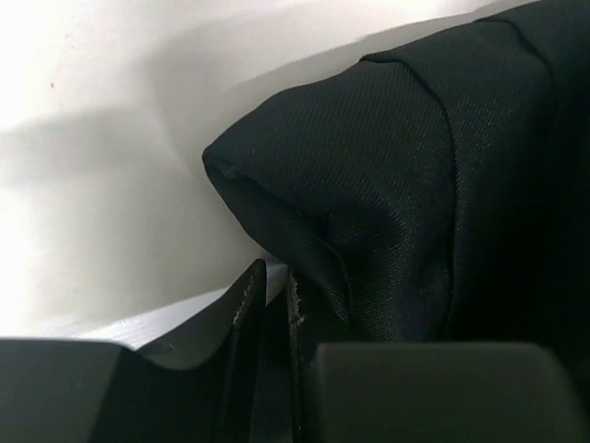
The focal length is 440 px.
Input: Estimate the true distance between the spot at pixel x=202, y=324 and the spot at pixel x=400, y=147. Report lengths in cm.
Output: Looks like 6.6 cm.
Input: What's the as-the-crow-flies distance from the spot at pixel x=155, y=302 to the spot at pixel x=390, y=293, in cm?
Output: My estimate is 7.2 cm.
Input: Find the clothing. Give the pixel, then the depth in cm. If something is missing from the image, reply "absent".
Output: x=436, y=191, 11.8 cm
